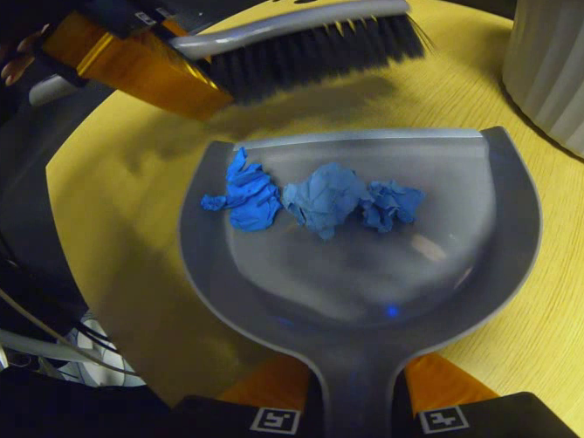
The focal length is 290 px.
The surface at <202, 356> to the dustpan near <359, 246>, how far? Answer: 14.1 cm
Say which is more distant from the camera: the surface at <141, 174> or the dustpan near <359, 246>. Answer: the surface at <141, 174>
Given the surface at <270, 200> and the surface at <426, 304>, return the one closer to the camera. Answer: the surface at <426, 304>
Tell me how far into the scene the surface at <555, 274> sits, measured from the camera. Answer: 11.5 cm
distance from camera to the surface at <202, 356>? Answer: 17.0 cm
